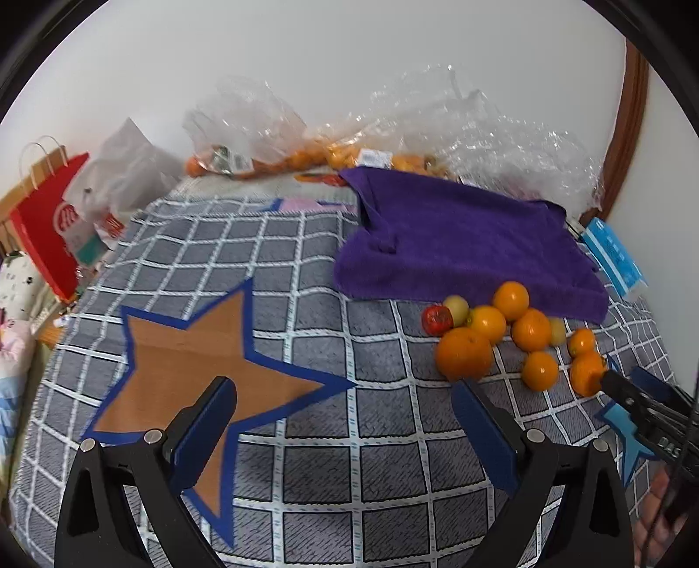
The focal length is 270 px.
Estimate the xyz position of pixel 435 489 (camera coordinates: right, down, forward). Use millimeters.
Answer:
(52, 105, 119)

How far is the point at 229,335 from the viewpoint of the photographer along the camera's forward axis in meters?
0.18

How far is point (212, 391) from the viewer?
89 mm

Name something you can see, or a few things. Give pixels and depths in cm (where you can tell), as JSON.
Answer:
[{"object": "red paper bag", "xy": [47, 226]}, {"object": "brown star", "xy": [196, 349], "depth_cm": 16.8}]

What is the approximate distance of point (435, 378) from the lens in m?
0.17

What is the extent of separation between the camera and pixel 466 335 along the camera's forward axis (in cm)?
17.0

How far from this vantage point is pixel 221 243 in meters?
0.25

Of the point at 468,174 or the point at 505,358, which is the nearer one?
the point at 505,358

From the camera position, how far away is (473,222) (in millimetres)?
326

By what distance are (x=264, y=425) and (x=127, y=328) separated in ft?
0.47

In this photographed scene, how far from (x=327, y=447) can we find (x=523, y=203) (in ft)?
1.44

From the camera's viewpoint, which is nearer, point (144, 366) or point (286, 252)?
point (144, 366)

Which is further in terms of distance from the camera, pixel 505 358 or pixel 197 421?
pixel 505 358

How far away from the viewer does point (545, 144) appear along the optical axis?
249 mm

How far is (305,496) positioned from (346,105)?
1.717ft

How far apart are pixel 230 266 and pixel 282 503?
7.80 inches

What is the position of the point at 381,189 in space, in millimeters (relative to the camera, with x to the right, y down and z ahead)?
(48, -148, 326)

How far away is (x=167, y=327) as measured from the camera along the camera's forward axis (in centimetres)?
17.5
